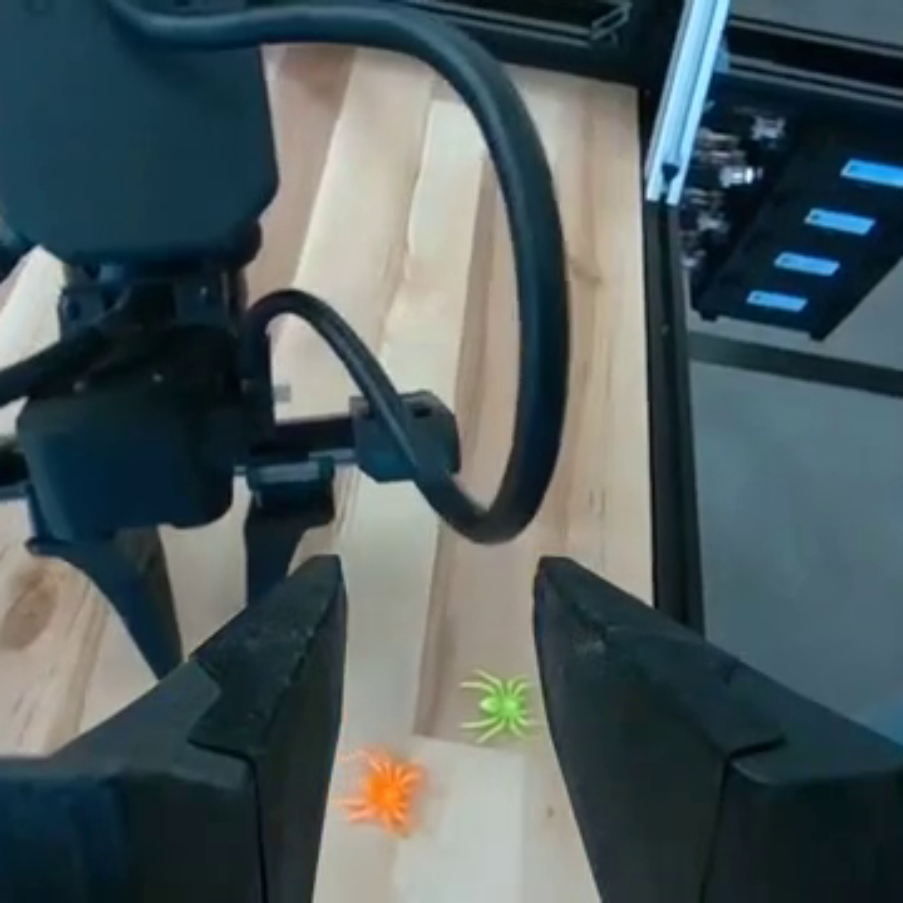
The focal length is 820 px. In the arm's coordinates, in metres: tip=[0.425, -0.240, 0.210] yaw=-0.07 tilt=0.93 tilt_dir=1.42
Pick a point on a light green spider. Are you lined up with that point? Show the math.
Light green spider: pixel (505, 716)
Where the gripper would land, going straight down: (338, 840)
Error right in the image ≈ 0.064 m
Error up in the image ≈ 0.045 m
Image right, in the arm's axes = (cos(yaw), sin(yaw)) = (cos(-0.07), sin(-0.07)) = (0.998, -0.070)
Image up, in the arm's axes = (-sin(yaw), cos(yaw)) = (0.070, 0.998)
Move = error right × image right + error up × image up = 0.064 × (0.998, -0.070) + 0.045 × (0.070, 0.998) = (0.067, 0.040) m
New position = tip + move = (0.425, -0.240) + (0.067, 0.040) = (0.492, -0.200) m
Length of the move = √(0.067² + 0.040²) = 0.078 m
Lined up (within 0.02 m)? 0.078 ≥ 0.02, so no
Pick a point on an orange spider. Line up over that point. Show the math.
Orange spider: pixel (387, 786)
Where the gripper would land, going straight down: (338, 840)
Error right in the image ≈ 0.018 m
Error up in the image ≈ 0.018 m
Image right, in the arm's axes = (cos(yaw), sin(yaw)) = (cos(-0.07), sin(-0.07)) = (0.998, -0.070)
Image up, in the arm's axes = (-sin(yaw), cos(yaw)) = (0.070, 0.998)
Move = error right × image right + error up × image up = 0.018 × (0.998, -0.070) + 0.018 × (0.070, 0.998) = (0.019, 0.017) m
New position = tip + move = (0.425, -0.240) + (0.019, 0.017) = (0.444, -0.223) m
Length of the move = √(0.019² + 0.017²) = 0.025 m
Lined up before the move (within 0.02 m)? 0.025 ≥ 0.02, so no
